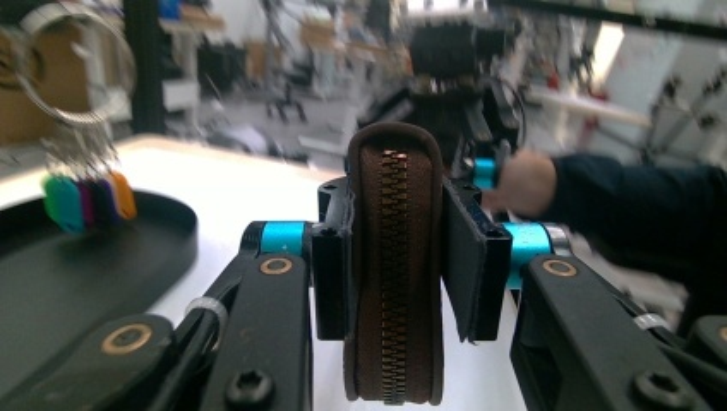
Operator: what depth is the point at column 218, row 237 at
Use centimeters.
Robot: 37 centimeters
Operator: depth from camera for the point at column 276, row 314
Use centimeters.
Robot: 6 centimeters
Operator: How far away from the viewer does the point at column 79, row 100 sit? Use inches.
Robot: 84 inches
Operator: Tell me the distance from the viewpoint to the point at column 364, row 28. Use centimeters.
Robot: 277 centimeters
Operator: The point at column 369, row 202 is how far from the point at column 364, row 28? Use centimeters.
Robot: 299 centimeters
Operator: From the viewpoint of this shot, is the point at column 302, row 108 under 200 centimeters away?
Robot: no
